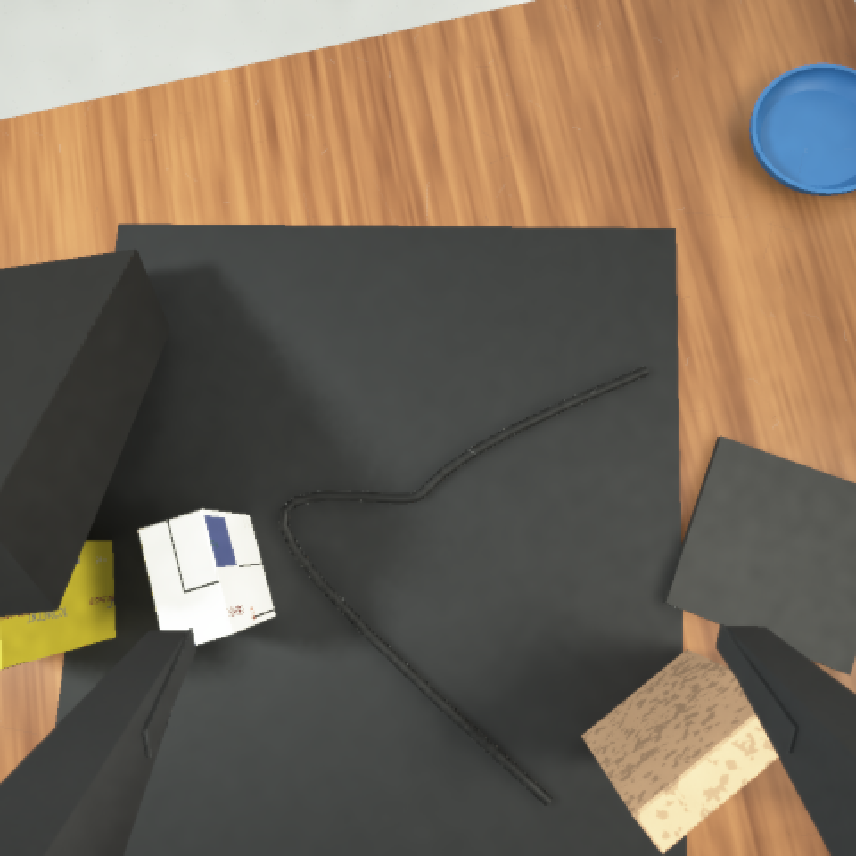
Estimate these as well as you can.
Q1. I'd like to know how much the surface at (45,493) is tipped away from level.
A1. 90 degrees

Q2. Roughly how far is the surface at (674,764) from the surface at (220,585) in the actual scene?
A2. 17.3 centimetres

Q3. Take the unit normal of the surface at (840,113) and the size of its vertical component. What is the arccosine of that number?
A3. 0 degrees

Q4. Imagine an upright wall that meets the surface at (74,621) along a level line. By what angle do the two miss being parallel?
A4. 0 degrees

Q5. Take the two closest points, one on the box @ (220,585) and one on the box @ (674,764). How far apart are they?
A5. 14.9 centimetres

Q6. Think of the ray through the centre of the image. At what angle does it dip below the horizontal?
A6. 80 degrees

